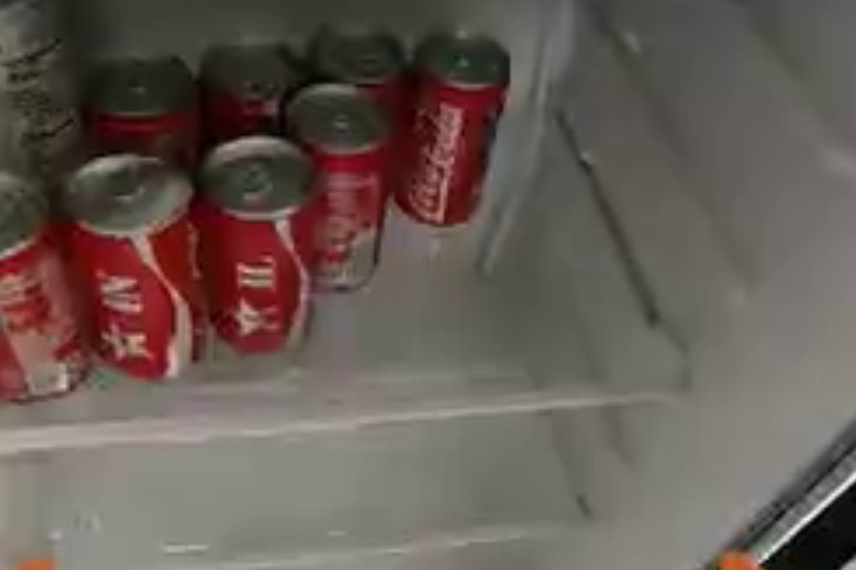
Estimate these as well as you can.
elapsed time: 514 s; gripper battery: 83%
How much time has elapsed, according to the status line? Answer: 514 s
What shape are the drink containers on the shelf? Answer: Cylindrical
Confirm or deny: the red cans at (134,267) is wider than 11 cm. Answer: nope
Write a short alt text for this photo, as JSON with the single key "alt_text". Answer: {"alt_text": "Red soda cans grouped on the shelf of a pale refrigerator interior, with empty space beside them"}
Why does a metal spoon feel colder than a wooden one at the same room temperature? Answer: Metal conducts heat away from your hand faster than wood does.
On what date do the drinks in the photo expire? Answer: The photo doesn't show an expiry date, so I can't tell.
Work out how long the red cans at (134,267) is. (Unit: centimeters) Answer: approx. 10.9 cm
